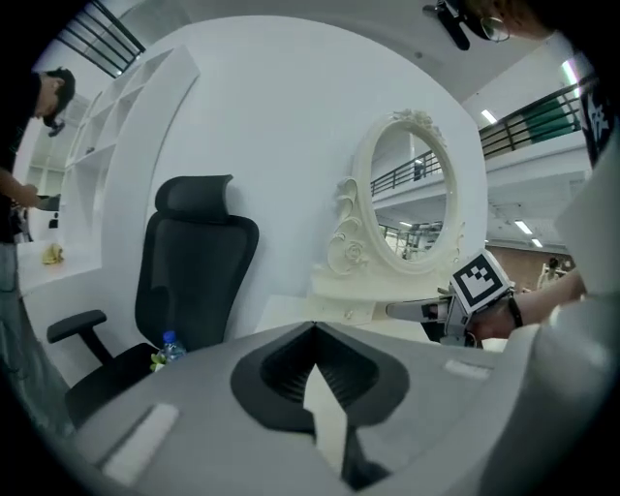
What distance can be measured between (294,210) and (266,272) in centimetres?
25.2

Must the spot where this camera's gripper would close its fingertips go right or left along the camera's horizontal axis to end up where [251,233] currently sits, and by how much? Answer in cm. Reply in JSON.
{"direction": "left", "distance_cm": 18.5}

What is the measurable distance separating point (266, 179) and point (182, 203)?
12.13 inches

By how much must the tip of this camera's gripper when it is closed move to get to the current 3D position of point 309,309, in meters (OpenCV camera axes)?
(-0.013, 0.103, 0.252)

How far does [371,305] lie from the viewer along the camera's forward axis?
1.190 feet

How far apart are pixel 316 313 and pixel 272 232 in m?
0.32

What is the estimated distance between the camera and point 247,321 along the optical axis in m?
0.53

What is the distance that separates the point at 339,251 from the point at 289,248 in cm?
18.6

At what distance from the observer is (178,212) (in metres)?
0.39

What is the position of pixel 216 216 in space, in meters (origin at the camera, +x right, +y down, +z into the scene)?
(-0.286, -0.098, 0.391)

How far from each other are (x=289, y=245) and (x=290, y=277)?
0.12 metres

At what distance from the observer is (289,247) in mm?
528

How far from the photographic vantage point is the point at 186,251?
0.39 m

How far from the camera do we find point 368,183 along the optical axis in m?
0.42

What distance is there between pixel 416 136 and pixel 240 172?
75.1 centimetres

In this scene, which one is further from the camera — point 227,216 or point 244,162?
point 244,162

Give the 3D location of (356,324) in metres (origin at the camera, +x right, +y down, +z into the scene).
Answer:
(0.120, 0.203, 0.361)

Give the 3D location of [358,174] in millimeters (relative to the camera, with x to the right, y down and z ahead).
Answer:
(151, -235, 423)

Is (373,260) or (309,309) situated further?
(373,260)

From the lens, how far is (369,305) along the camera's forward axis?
1.183ft

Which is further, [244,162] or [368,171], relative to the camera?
[244,162]

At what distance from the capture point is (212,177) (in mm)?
396

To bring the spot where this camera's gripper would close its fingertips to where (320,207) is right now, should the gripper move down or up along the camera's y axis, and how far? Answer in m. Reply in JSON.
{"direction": "up", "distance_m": 0.204}

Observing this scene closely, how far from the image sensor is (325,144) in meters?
0.50

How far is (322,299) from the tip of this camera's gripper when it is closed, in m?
0.25
